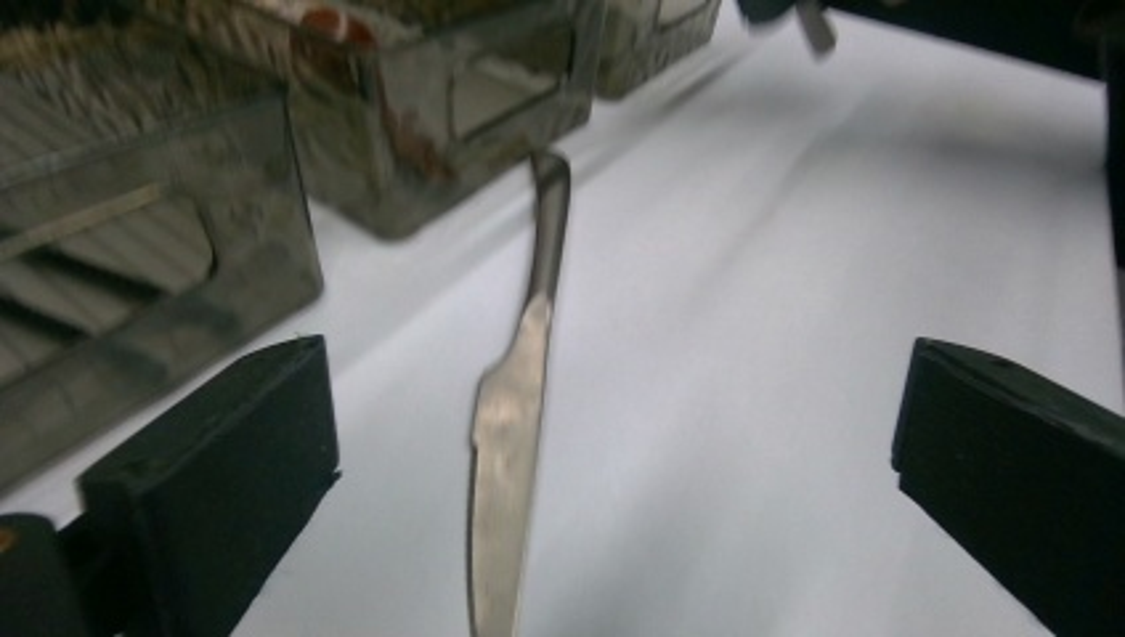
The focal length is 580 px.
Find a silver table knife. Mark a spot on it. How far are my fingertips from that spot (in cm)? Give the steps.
Where the fingertips would meet: pixel (611, 357), depth ≈ 11.4 cm
Silver table knife: pixel (513, 439), depth ≈ 17.4 cm
Forward = object depth − fingertip depth = 17.4 − 11.4 = 6.0 cm
Right of the fingertips ≈ -2.5 cm
Down from the fingertips ≈ 2.9 cm
Distance = √(forward² + right² + down²) = √(6.0² + (-2.5)² + 2.9²) = 7.1 cm
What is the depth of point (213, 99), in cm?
18.2
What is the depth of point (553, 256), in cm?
23.1
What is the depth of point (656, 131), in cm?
31.8
